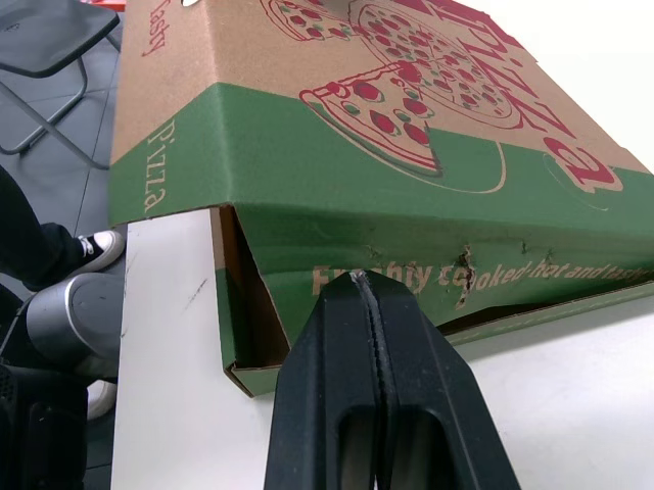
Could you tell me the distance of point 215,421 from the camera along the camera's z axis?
19.2 cm

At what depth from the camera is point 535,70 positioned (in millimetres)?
256

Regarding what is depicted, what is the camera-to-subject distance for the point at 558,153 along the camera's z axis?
0.583 feet

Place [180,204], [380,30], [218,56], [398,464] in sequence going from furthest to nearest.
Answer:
[380,30]
[218,56]
[180,204]
[398,464]

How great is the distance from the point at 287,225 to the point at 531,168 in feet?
0.375

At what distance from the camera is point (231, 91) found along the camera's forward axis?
0.102m

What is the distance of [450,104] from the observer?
0.519 feet

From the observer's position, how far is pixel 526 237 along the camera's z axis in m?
0.130

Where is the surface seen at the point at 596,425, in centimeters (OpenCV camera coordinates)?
(11.6, 7.7, 17.2)

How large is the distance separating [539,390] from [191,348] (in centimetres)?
17.3

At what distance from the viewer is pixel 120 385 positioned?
206 mm

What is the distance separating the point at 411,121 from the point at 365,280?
6.5cm

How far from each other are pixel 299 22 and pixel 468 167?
0.272ft

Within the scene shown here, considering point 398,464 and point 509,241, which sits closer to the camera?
point 398,464

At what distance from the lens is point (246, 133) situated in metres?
0.093

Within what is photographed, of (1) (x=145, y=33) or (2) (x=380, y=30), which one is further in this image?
(2) (x=380, y=30)

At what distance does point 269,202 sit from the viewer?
83mm

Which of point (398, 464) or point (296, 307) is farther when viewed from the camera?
point (296, 307)

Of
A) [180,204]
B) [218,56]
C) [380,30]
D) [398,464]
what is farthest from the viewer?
[380,30]

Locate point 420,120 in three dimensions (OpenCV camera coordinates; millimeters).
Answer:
(31, -43, 136)

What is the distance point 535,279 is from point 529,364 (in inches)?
2.29

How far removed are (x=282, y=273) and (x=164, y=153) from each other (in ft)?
0.136

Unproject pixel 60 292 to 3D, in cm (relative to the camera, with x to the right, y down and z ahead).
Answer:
(-22.5, 3.8, 33.3)
